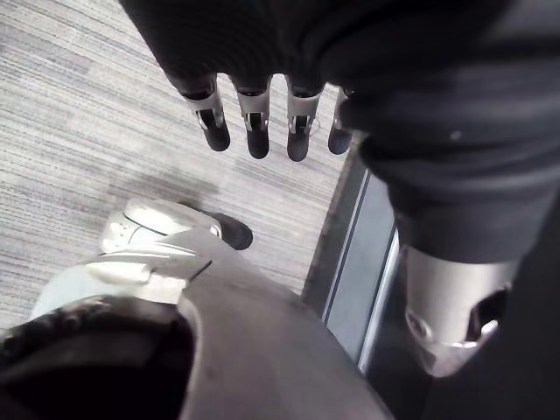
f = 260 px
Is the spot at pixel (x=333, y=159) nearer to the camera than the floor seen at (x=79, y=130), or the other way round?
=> floor seen at (x=79, y=130)
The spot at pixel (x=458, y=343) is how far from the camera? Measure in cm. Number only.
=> 7.8
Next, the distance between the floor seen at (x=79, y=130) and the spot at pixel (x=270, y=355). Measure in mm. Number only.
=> 567
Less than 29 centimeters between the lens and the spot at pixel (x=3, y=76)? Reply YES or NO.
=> NO
